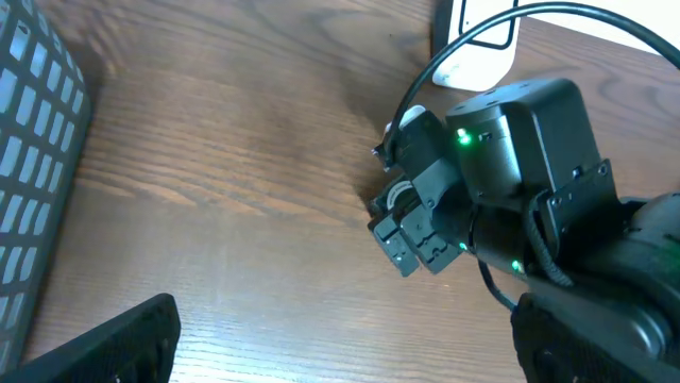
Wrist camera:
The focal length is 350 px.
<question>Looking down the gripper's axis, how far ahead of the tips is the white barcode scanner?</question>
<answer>About 370 mm.</answer>
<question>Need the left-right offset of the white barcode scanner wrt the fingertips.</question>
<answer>164 mm to the right.</answer>
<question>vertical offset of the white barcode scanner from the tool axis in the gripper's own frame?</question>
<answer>27 mm up.</answer>
